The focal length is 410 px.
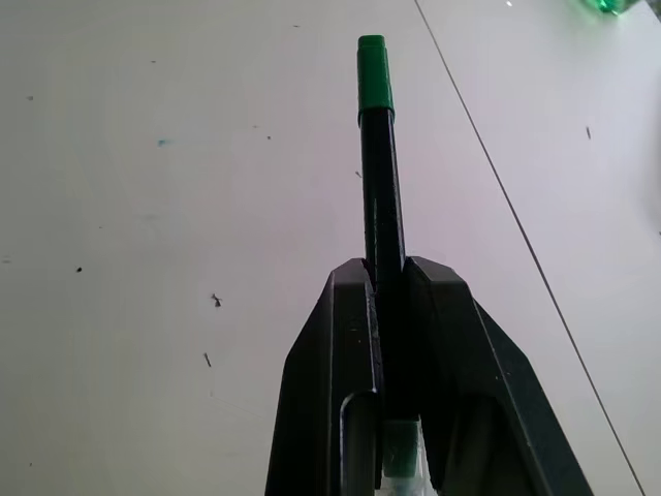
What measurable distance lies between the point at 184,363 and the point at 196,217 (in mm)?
64

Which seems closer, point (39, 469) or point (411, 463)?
point (411, 463)

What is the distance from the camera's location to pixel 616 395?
236 mm

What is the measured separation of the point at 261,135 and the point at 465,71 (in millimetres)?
190

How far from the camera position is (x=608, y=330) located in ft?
0.839

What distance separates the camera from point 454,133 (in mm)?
277

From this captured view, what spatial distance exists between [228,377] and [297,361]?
10.7cm

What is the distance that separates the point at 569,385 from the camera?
0.740ft

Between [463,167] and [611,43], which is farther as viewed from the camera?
[611,43]

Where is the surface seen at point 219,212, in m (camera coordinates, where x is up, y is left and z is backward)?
(0.016, 0.049, -0.187)

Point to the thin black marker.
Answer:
[383, 196]

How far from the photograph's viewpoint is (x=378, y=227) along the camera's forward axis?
94 mm

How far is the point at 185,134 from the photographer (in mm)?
197

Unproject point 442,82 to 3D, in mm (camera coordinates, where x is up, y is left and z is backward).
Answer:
(121, -86, -297)

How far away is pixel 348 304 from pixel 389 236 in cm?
2.8

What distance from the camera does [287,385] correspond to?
62 mm

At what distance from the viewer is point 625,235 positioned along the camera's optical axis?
0.305m

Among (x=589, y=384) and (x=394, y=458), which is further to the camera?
(x=589, y=384)
